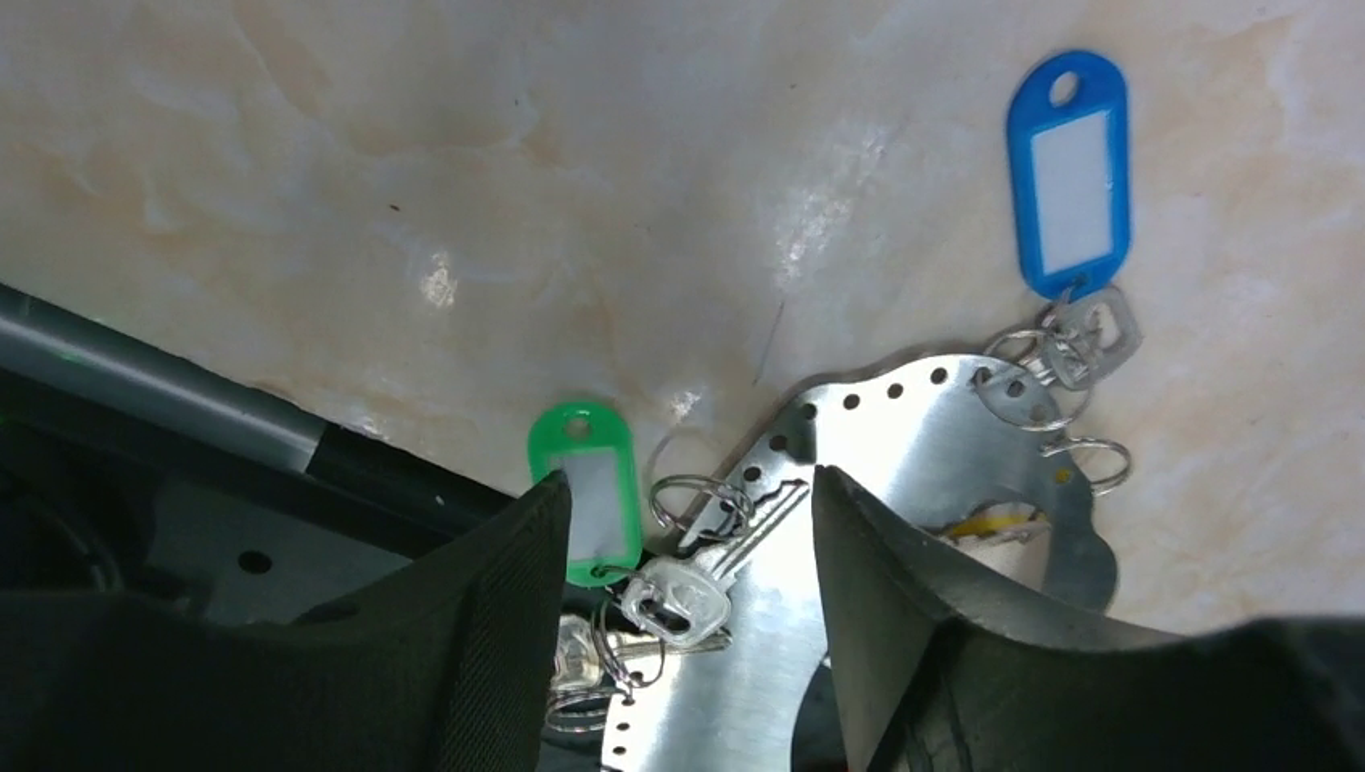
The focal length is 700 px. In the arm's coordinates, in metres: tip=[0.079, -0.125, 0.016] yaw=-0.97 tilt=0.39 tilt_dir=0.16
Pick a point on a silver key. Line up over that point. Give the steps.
Silver key: pixel (709, 587)
Spot straight below the gripper: (687, 456)
Gap right in the picture ≈ 0.004 m
Gap up in the picture ≈ -0.033 m
Picture right, in the arm's axes = (cos(yaw), sin(yaw)) = (cos(-0.97), sin(-0.97)) = (0.565, -0.825)
Picture up, in the arm's axes = (-sin(yaw), cos(yaw)) = (0.825, 0.565)
Move = gap right × picture right + gap up × picture up = 0.004 × (0.565, -0.825) + (-0.033) × (0.825, 0.565) = (-0.025, -0.022) m
New position = tip + move = (0.079, -0.125) + (-0.025, -0.022) = (0.054, -0.147) m
Distance to move = √((-0.025)² + (-0.022)²) = 0.033 m
Lined up before moving (within 0.02 m)? 0.033 ≥ 0.02, so no
